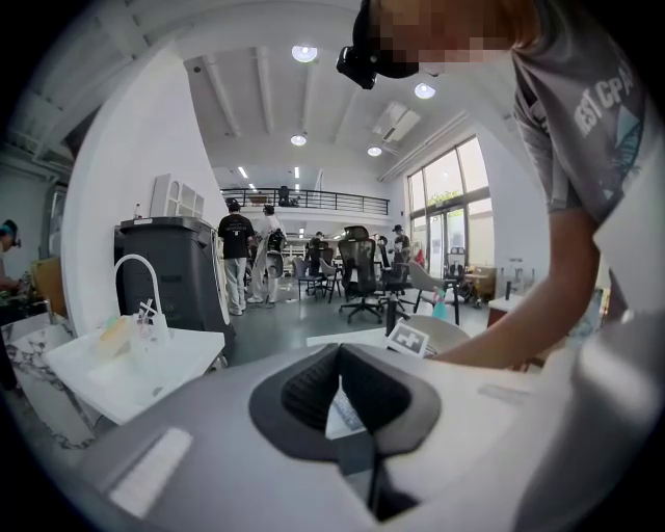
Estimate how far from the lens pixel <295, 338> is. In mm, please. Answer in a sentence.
Pixel <295, 338> has a depth from the camera of 1507 mm.
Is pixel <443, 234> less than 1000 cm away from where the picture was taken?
Yep.
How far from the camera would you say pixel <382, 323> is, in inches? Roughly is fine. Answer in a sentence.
Measured from the camera, pixel <382, 323> is 73 in away.
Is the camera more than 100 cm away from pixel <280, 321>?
Yep.
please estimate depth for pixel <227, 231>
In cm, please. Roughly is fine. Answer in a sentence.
From where the picture was taken, pixel <227, 231> is about 186 cm away.
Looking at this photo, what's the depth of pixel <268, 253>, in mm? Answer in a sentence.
The distance between the lens and pixel <268, 253> is 2441 mm.
